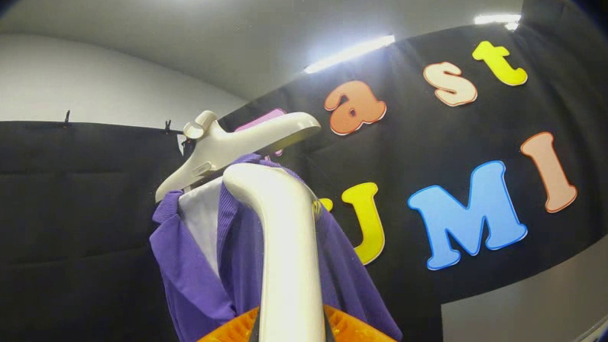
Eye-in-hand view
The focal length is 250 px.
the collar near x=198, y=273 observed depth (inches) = 12.6
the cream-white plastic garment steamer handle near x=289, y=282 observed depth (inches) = 4.4
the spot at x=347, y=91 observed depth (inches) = 39.0
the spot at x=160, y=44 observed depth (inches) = 75.1
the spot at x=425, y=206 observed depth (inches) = 28.9
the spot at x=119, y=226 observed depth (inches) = 29.9
